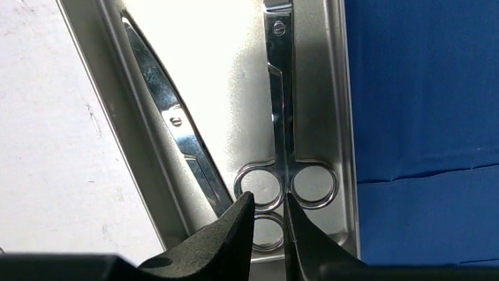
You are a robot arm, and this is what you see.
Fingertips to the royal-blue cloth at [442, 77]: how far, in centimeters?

9 cm.

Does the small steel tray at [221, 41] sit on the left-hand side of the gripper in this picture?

Yes.

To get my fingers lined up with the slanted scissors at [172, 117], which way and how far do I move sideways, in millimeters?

Left: 43 mm.

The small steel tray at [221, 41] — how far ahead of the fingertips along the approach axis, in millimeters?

45 mm.

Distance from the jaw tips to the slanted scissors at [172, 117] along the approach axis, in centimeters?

3 cm.

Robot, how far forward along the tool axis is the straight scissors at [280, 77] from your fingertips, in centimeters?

4 cm.

